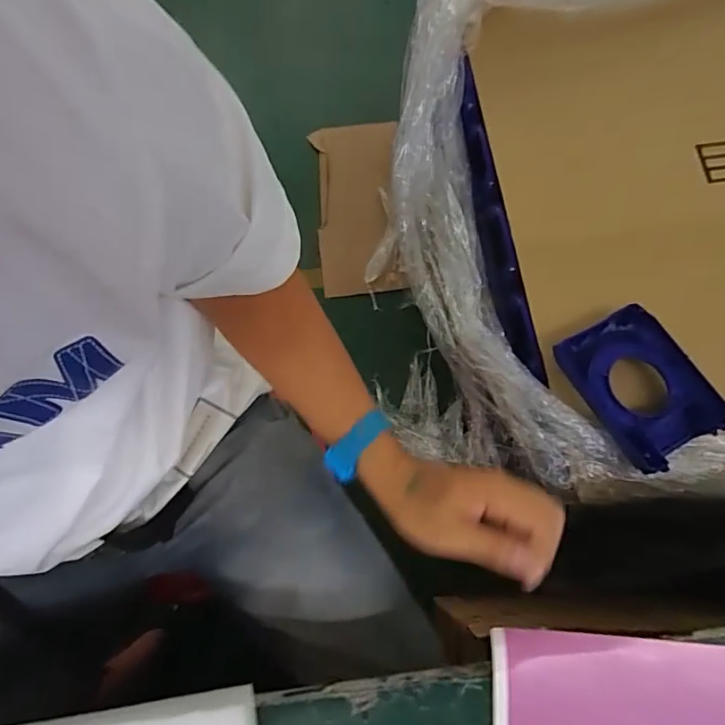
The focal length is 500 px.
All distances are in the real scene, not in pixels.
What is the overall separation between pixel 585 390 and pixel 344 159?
0.86m

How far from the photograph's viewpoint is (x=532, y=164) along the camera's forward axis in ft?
3.68

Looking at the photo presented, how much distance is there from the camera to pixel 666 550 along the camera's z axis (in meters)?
1.11

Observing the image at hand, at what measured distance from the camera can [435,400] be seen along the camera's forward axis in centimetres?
112.3

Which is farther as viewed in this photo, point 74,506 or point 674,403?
point 674,403

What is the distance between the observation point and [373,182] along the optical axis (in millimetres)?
1280

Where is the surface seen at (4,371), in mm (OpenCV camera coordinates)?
(-171, 4, 227)

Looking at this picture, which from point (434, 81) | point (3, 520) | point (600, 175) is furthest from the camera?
point (600, 175)

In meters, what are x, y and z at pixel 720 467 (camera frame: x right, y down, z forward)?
(0.525, 0.155, 0.776)

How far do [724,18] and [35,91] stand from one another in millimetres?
1299

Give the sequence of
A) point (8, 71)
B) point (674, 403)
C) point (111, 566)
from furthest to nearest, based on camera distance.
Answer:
point (674, 403) > point (111, 566) > point (8, 71)

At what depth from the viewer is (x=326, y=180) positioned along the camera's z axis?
4.308 feet

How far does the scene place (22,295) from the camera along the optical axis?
0.629 feet

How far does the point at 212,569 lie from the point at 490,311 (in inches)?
25.98

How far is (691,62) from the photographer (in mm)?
1014

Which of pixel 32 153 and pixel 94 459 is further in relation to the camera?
pixel 94 459

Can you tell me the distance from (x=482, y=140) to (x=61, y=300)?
94.2 centimetres

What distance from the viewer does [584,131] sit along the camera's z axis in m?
1.07

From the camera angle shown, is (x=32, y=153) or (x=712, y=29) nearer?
(x=32, y=153)

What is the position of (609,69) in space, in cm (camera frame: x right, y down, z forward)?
(47.7, -57.1, 102.9)

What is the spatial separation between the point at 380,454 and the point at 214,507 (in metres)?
0.17

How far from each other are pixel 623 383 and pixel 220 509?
0.65 meters

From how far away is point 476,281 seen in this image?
0.87 m
